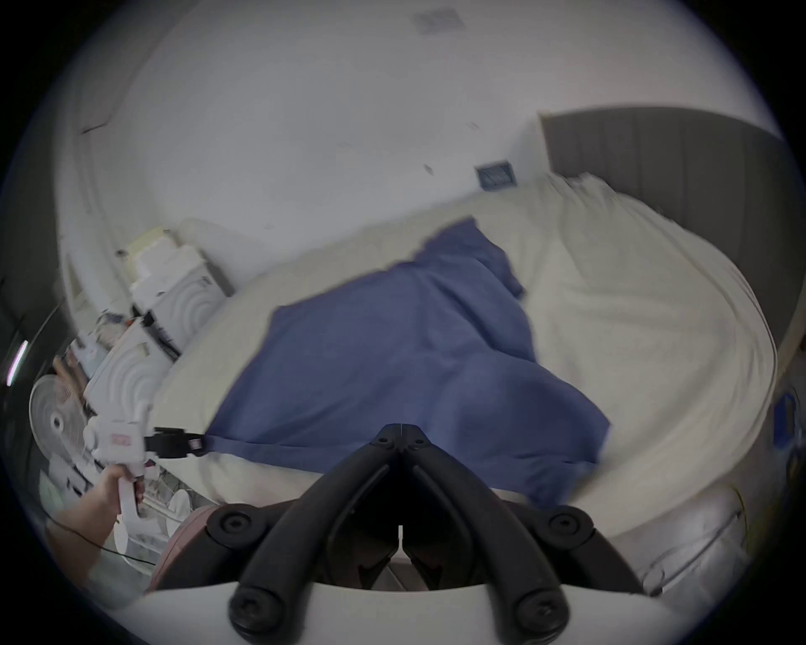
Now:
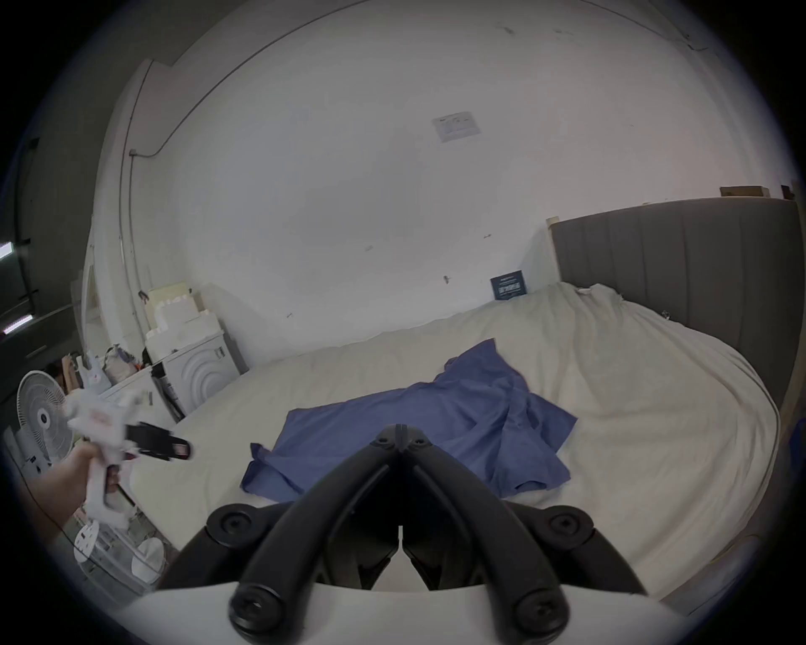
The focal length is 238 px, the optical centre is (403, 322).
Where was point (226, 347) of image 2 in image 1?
[210, 275]
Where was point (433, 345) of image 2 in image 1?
[413, 231]
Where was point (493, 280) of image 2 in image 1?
[478, 169]
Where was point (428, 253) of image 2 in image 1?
[407, 143]
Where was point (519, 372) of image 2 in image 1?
[500, 247]
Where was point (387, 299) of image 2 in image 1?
[366, 194]
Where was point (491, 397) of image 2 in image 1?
[469, 268]
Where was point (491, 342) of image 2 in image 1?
[472, 220]
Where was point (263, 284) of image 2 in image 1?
[238, 201]
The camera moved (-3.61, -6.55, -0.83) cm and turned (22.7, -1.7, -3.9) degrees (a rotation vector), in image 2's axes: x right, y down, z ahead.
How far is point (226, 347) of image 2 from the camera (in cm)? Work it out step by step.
Match in image 1: (210, 275)
Lens distortion: too large to triangulate
Depth ≈ 142.2 cm
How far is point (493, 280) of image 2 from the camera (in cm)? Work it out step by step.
Match in image 1: (478, 169)
Lens distortion: too large to triangulate
Depth ≈ 116.8 cm
